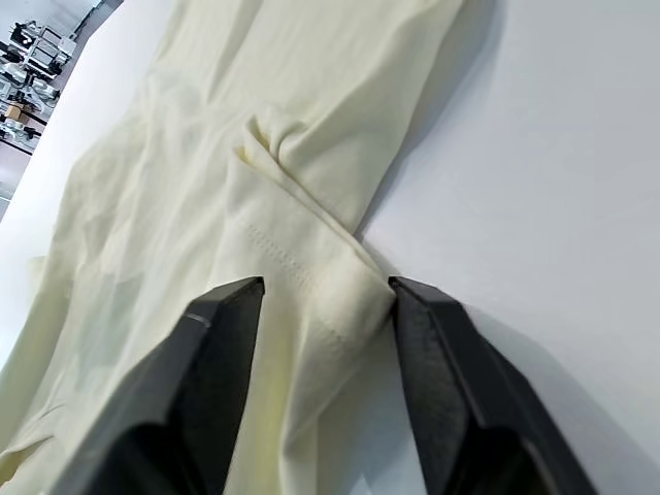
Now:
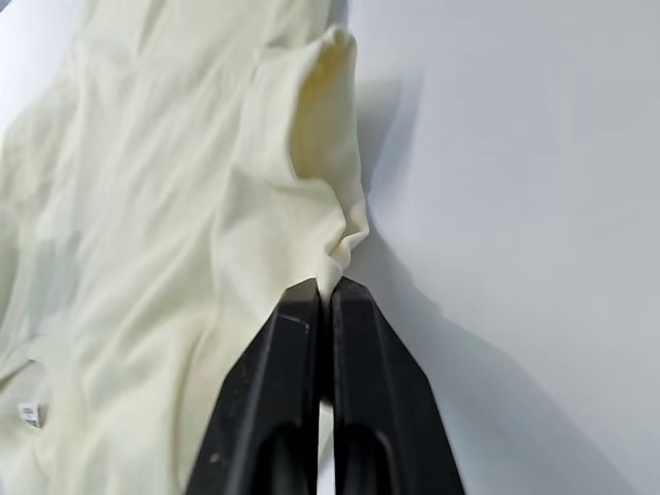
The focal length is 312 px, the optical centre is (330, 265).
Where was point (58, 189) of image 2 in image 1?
[114, 234]
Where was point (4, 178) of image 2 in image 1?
[64, 213]
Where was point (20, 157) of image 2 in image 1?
[81, 192]
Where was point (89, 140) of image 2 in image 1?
[149, 188]
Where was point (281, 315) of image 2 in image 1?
on the gripper
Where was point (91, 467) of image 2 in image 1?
out of view
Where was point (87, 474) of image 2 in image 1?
out of view
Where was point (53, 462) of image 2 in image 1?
out of view
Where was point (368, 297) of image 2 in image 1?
on the gripper
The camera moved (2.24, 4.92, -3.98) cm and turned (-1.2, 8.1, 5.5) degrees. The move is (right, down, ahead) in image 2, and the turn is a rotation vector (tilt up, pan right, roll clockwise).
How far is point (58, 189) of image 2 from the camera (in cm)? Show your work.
Same point in image 1: (114, 234)
Lens distortion: small
With the camera's turn undone = (114, 234) rotated by (1.2, -8.1, -5.5) degrees = (38, 249)
Shift in y = 249 − 189 = 60 px
Pixels from centre = 249 − 265 = -16 px
Depth = (focal length × move down − pixels from centre × move ahead) / shift = (312 × 4.92 − (-16) × (-3.98)) / 60 = (1535.04 − 63.68) / 60 = 1471.36 / 60 = 24.5 cm
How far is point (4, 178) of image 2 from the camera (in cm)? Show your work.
Same point in image 1: (64, 213)
Lens distortion: small
With the camera's turn undone = (64, 213) rotated by (1.2, -8.1, -5.5) degrees = (-29, 230)
Shift in y = 230 − 178 = 52 px
Pixels from centre = 230 − 265 = -35 px
Depth = (focal length × move down − pixels from centre × move ahead) / shift = (312 × 4.92 − (-35) × (-3.98)) / 52 = (1535.04 − 139.3) / 52 = 1395.74 / 52 = 26.8 cm
